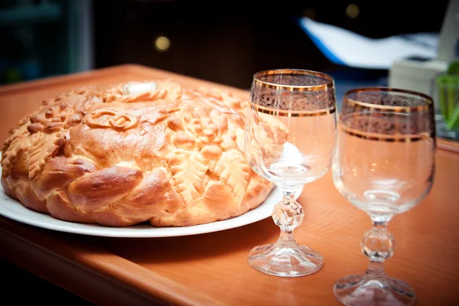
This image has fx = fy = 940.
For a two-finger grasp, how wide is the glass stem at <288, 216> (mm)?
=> 24 millimetres
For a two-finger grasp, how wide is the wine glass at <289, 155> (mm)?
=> 64 millimetres
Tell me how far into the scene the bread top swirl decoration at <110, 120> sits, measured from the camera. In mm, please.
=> That's 784 millimetres.
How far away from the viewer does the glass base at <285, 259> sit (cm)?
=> The camera is 73.6 centimetres from the glass base at <285, 259>.
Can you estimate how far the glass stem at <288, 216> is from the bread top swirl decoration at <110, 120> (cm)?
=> It's about 17.1 centimetres.
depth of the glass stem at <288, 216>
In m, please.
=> Around 0.737 metres.
